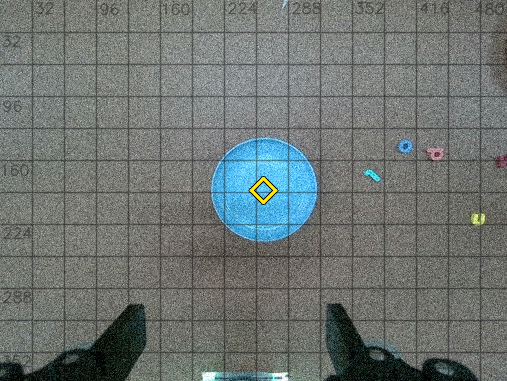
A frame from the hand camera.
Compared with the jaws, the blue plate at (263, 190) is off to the right.
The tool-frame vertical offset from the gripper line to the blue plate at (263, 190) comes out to 3 cm up.
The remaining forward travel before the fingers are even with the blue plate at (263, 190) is 43 cm.
